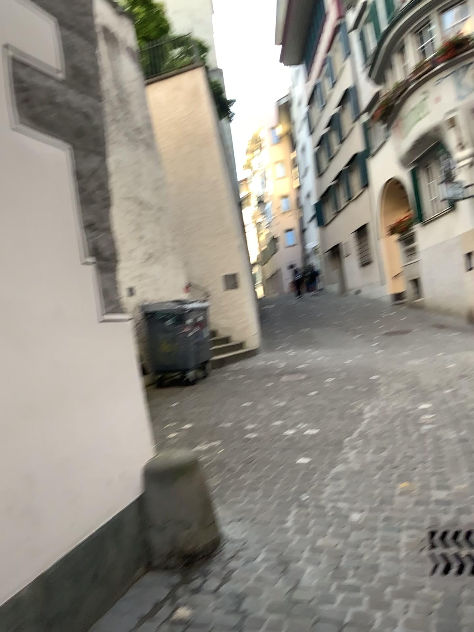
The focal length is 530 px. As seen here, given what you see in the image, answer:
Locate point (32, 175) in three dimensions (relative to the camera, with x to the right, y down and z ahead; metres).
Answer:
(-0.87, -0.57, 2.25)

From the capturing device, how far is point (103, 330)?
2588mm

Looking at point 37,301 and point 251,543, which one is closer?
point 37,301

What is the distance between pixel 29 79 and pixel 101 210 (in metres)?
0.68

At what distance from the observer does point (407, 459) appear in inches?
144

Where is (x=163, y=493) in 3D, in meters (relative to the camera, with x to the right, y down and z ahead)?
(-0.35, 0.90, 2.55)

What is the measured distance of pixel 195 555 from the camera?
255cm

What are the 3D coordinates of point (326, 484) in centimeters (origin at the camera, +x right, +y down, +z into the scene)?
(58, 112, 337)

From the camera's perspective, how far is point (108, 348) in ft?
8.54

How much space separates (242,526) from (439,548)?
1.01 meters

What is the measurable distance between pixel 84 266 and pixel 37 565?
1.29 m

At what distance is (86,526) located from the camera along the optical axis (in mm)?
2238

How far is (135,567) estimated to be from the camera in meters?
2.49

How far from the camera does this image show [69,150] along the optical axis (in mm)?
2510

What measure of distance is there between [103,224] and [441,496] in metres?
2.42

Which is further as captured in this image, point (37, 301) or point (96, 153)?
point (96, 153)

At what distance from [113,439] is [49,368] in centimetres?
53

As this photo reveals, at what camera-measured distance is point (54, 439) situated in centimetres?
215

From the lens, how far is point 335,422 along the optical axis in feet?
15.8

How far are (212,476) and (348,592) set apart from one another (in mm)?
1685
